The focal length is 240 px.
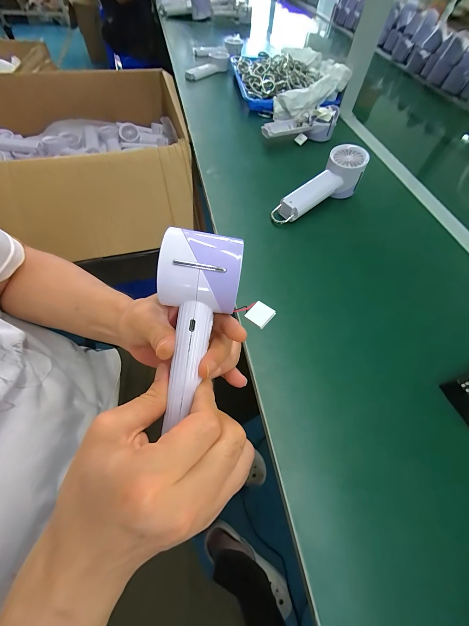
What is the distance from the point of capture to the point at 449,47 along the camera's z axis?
750mm

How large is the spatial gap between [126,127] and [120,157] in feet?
1.565

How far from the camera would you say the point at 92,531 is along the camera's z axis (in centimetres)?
12.8

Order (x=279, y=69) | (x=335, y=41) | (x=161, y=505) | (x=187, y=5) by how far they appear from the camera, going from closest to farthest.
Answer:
(x=161, y=505) < (x=279, y=69) < (x=187, y=5) < (x=335, y=41)

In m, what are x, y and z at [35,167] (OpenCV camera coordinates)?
(-0.394, -0.288, 0.484)

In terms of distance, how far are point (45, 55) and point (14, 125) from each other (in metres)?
1.095

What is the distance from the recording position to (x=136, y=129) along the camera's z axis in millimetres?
823

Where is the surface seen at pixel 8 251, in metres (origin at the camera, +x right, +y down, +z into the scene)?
(-0.261, -0.071, 0.281)

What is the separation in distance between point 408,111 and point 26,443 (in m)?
1.339

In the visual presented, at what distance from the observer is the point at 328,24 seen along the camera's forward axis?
52.46 inches

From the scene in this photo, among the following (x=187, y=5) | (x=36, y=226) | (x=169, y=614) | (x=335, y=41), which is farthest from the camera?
(x=335, y=41)

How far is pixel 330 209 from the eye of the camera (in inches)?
17.33

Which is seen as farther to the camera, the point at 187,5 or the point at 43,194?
the point at 187,5

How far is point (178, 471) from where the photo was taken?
0.134 metres

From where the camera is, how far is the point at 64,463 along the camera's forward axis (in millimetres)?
269

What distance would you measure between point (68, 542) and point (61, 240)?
515mm

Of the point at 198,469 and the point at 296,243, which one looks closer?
the point at 198,469

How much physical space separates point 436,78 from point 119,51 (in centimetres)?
173.8

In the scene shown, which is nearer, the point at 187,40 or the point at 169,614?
the point at 169,614

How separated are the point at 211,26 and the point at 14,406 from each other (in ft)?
5.387

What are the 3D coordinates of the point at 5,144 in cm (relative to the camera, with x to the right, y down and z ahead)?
(-65.7, -48.2, 69.8)

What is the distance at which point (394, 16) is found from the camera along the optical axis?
37.23 inches

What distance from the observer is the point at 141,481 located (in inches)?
4.87
